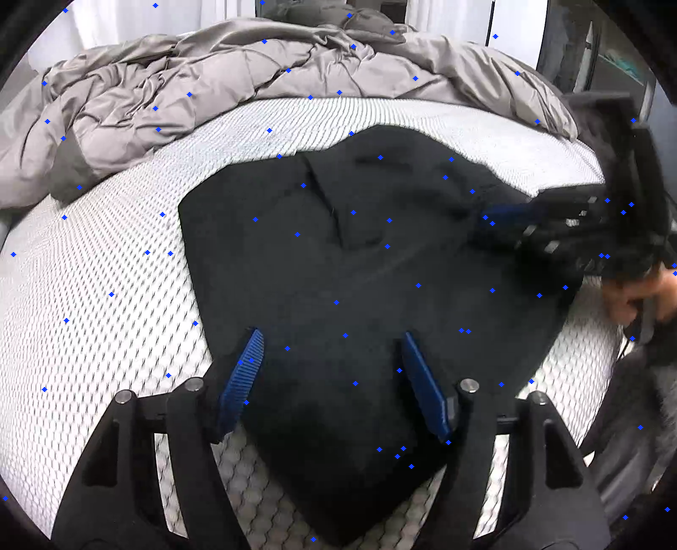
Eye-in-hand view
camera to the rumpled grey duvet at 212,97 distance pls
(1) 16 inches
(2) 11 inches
1
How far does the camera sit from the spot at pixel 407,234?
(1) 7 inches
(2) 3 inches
1
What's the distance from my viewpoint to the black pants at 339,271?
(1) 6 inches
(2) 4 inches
1
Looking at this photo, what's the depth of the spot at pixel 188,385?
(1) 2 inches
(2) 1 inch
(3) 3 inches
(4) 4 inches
3
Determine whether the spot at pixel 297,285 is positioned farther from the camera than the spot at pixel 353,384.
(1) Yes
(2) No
1
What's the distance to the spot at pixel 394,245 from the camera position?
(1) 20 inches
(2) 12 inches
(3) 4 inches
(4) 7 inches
4
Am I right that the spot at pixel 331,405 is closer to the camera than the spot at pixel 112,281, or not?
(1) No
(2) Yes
2
